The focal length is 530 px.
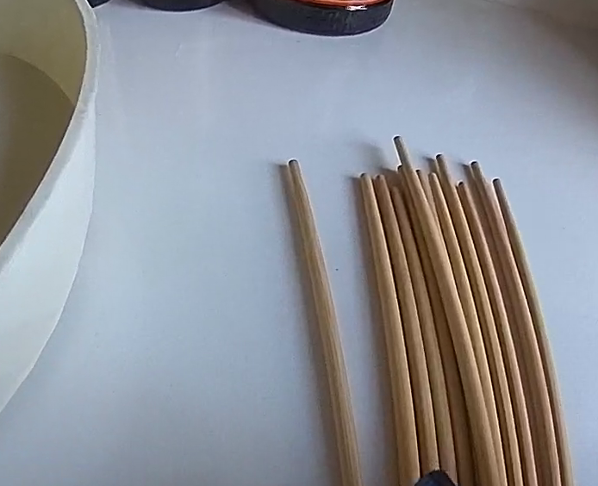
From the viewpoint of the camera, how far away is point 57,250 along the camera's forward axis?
138mm

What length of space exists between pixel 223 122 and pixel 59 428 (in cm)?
16.4

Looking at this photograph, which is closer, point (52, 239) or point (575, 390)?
point (52, 239)

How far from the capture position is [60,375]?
0.171m

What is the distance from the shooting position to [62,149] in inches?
4.95

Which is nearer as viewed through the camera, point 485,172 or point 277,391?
point 277,391

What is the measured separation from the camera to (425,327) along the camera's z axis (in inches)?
7.95

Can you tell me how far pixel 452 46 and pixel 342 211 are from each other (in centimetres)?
18.4

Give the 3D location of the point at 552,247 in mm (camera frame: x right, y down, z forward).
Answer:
(129, -2, 247)

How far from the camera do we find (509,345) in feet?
0.667

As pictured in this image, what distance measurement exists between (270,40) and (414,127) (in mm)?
104

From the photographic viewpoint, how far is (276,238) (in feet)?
0.724

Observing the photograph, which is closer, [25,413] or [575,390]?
[25,413]

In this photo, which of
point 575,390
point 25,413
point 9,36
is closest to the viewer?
point 25,413

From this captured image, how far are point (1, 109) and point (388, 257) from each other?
0.610ft

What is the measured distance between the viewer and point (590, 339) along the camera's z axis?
21.9 centimetres

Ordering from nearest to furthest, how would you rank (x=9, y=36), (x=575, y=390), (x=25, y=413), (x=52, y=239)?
(x=52, y=239) → (x=25, y=413) → (x=575, y=390) → (x=9, y=36)

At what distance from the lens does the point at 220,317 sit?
19.6cm

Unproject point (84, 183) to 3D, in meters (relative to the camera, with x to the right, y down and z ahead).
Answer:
(-0.063, -0.019, 0.148)

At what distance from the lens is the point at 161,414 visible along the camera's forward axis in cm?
17.0

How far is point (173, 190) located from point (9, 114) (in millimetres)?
86

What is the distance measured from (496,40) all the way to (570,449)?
0.292 meters

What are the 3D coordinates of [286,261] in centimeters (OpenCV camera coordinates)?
(-0.5, 0.7, 21.5)
